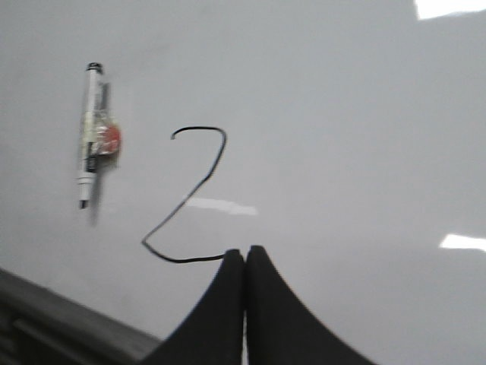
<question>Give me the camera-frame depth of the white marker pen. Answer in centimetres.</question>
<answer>34 cm</answer>
